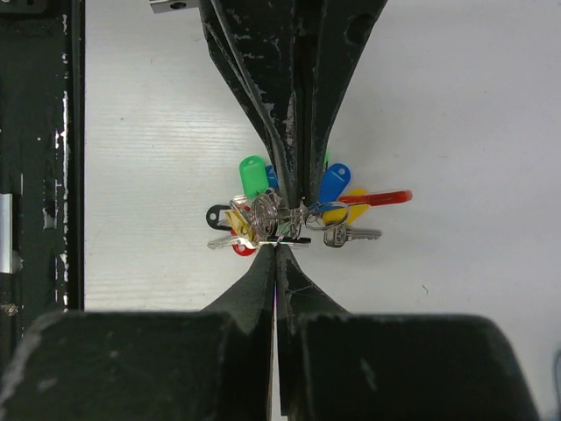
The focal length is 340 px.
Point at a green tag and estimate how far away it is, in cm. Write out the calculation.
Position in the image: (252, 167)
Edge pixels: (241, 179), (266, 174)
Apparent size = sqrt((266 - 241)**2 + (179 - 174)**2) = 25 px
Real size ~ 2.2 cm
Depth = focal length * real size / apparent size = 340 * 2.2 / 25 = 29.9 cm
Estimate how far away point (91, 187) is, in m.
0.30
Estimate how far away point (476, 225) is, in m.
0.31
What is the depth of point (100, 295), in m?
0.30
